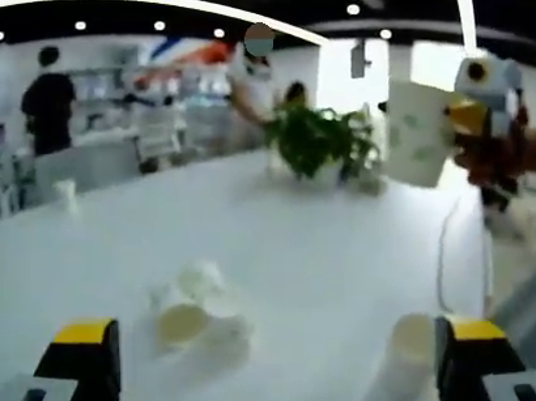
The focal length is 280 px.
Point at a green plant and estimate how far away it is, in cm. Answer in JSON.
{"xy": [313, 137], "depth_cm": 80.0}
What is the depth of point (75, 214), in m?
0.69
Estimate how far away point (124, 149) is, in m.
1.03
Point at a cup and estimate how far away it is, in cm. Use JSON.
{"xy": [420, 131], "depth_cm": 18.1}
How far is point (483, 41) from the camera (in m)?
3.28
